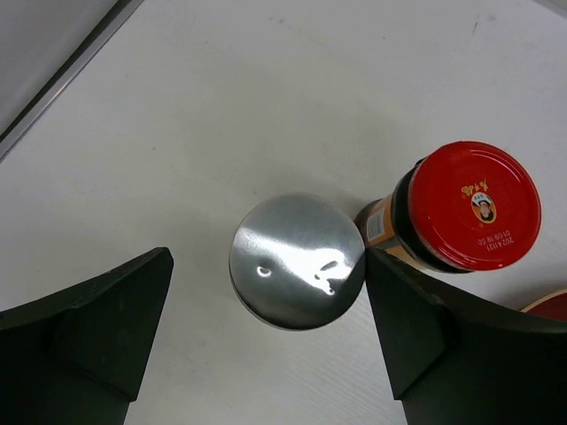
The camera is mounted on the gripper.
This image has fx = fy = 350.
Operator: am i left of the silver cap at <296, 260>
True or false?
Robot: true
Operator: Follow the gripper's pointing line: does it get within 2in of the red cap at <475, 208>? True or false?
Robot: false
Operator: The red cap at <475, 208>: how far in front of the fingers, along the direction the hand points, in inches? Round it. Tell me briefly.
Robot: Around 1in forward.
